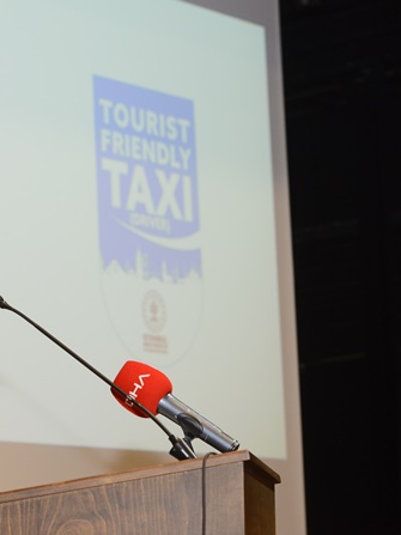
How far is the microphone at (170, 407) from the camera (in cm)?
375.0
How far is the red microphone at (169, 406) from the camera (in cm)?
375.0
